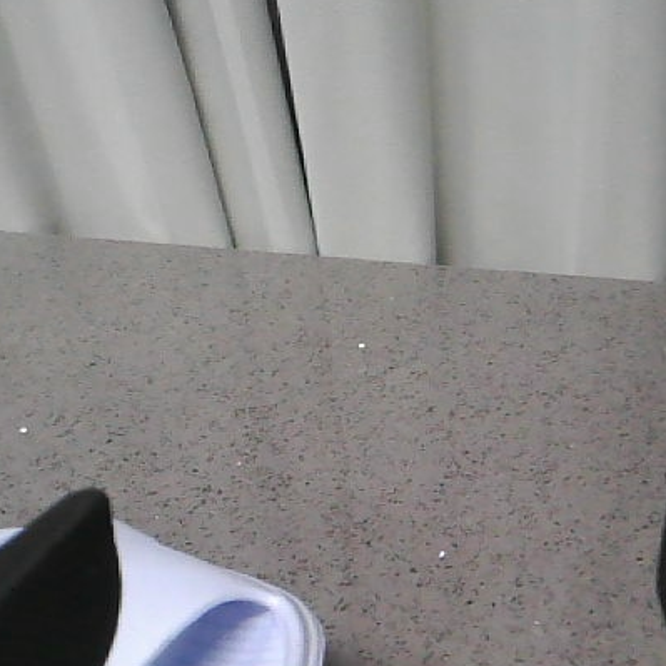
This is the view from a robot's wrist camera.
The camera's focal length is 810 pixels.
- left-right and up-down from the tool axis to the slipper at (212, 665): 58 millimetres to the left and 130 millimetres down.
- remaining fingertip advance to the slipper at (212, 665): 116 millimetres.
